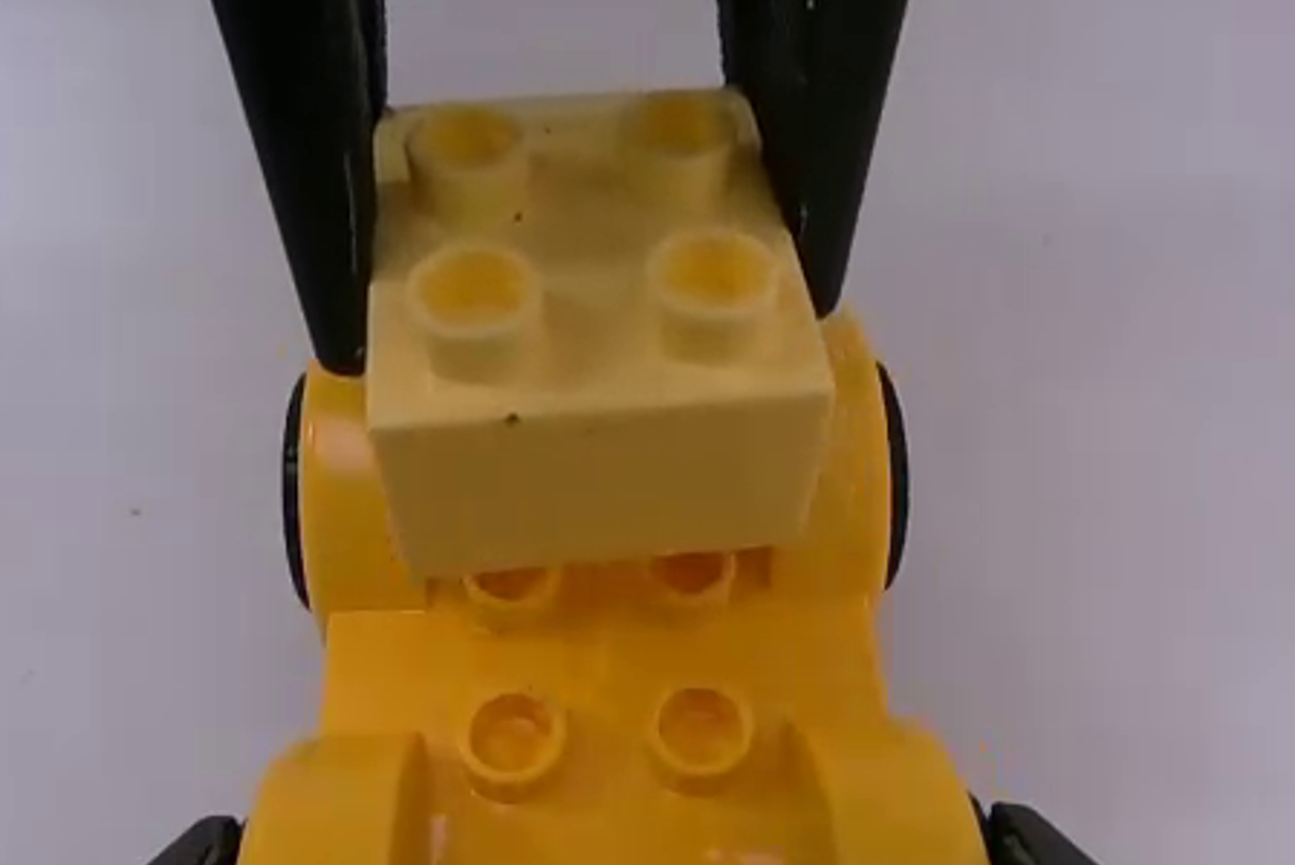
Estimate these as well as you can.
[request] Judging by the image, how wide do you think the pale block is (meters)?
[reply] approximately 0.033 meters
